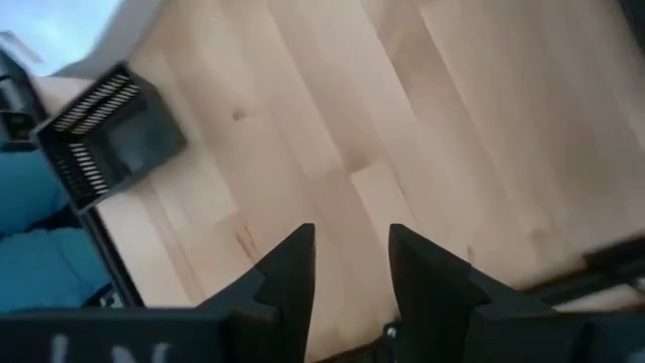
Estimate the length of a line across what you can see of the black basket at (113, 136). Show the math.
True span ≈ 14.8 cm
Edges: (56, 172), (161, 99)
Span in pixels = √((161 - 56)² + (172 - 99)²) = 128 px
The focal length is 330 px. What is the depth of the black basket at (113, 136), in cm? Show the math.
Distance from the camera = focal length × true span / span in pixels = 330 × 14.8 / 128 = 38.2 cm
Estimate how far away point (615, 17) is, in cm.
30.8
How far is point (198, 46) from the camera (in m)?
0.39
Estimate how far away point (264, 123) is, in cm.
38.3
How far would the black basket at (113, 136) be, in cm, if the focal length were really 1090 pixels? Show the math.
Distance from the camera = focal length × true span / span in pixels = 1090 × 14.8 / 128 = 126.0 cm
